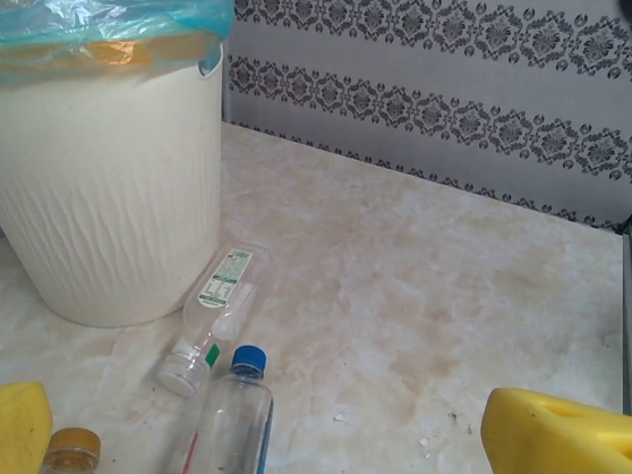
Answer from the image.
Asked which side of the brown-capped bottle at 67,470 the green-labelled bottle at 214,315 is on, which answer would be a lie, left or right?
left
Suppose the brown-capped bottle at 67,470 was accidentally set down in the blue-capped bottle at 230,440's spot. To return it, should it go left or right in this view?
left
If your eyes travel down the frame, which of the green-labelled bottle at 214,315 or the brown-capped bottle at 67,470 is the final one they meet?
the brown-capped bottle
